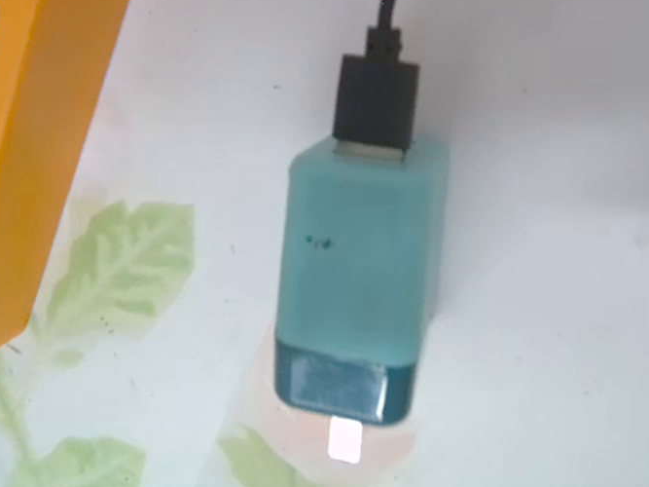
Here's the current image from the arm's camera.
How wide is the teal adapter at pixel 366,203, for grasping purposes? Answer: approx. 3 centimetres
what is distance of the teal adapter at pixel 366,203 to the camera Answer: approx. 12 centimetres
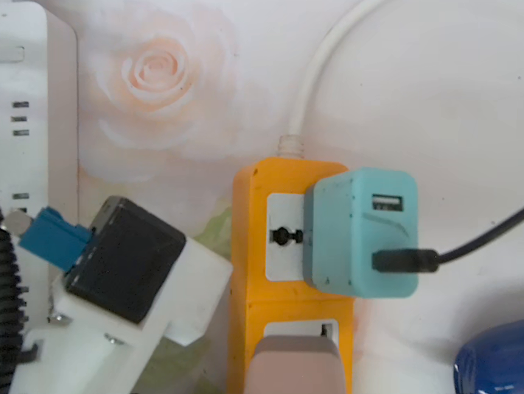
How wide is the teal USB charger block at pixel 361,212, for grasping purposes? Answer: approx. 4 centimetres
what is distance of the teal USB charger block at pixel 361,212 to the camera Answer: approx. 13 centimetres
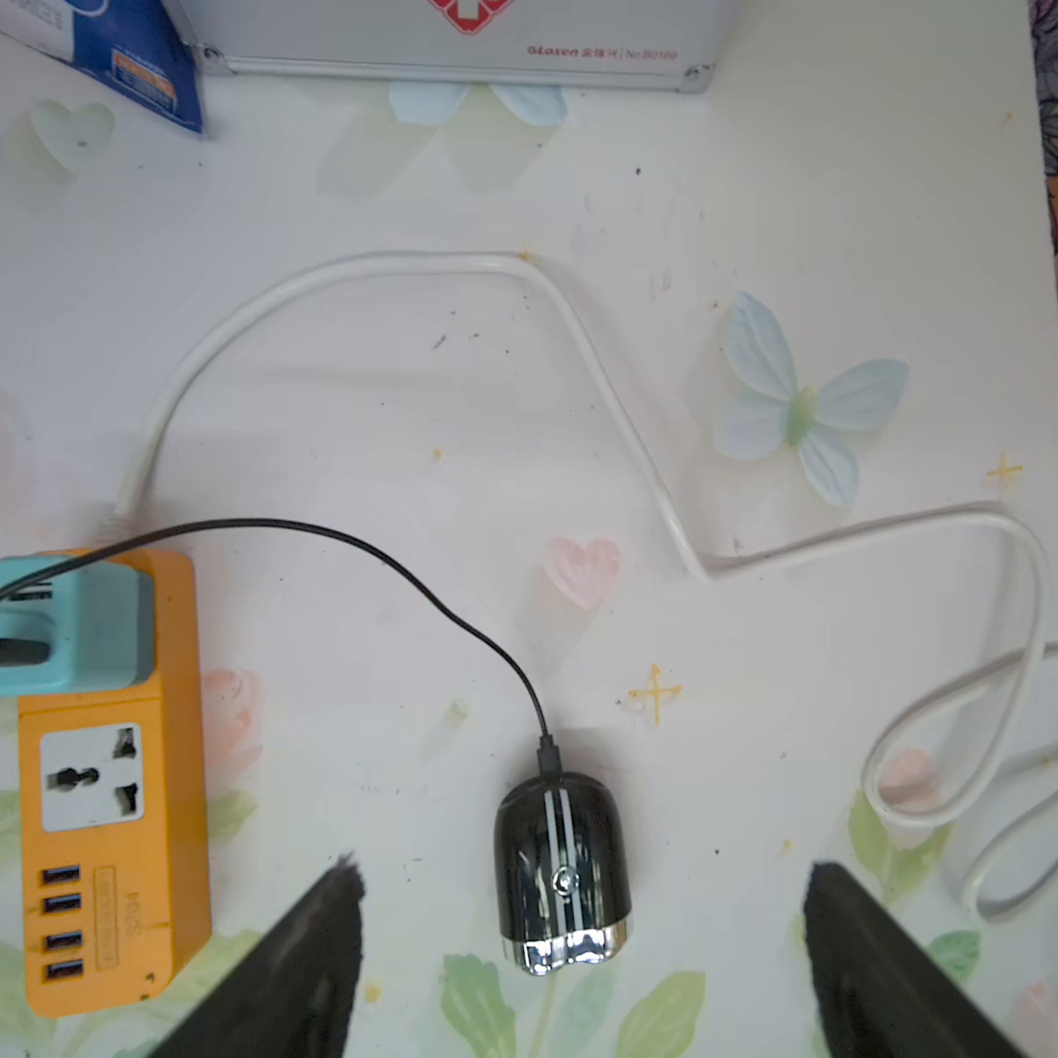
How wide is the black shaver at pixel 561,872, for grasping purposes? Answer: approx. 5 centimetres
what is distance of the black shaver at pixel 561,872 to the camera Answer: approx. 25 centimetres
